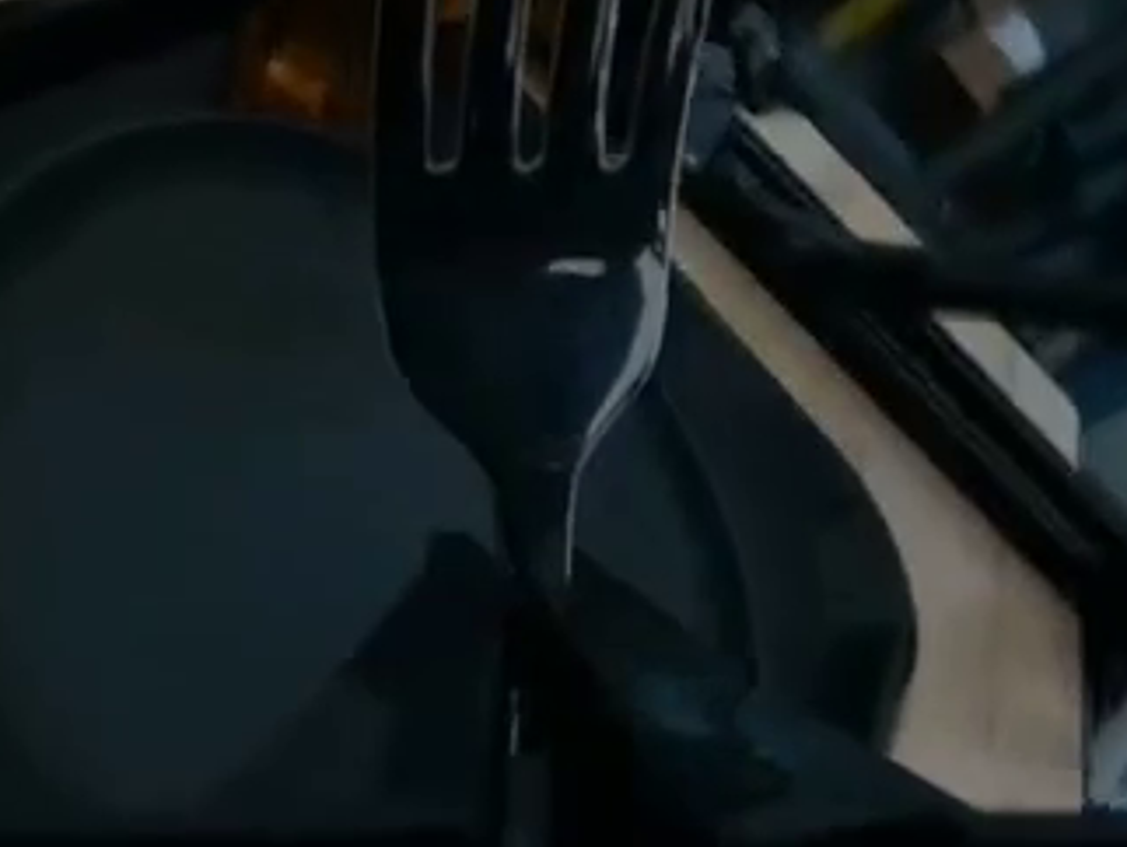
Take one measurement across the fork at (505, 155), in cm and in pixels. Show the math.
True span ≈ 2.8 cm
Opposite edges: (377, 134), (677, 185)
Apparent span = √((677 - 377)² + (185 - 134)²) = 304 px
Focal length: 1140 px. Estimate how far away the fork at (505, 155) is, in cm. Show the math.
Distance from the camera = focal length · true span / apparent span = 1140 · 2.8 / 304 = 10.5 cm
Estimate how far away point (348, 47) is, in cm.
34.9
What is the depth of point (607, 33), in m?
0.101
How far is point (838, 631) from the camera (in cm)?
40.2
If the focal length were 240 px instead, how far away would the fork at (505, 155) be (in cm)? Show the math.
Distance from the camera = focal length · true span / apparent span = 240 · 2.8 / 304 = 2.2 cm
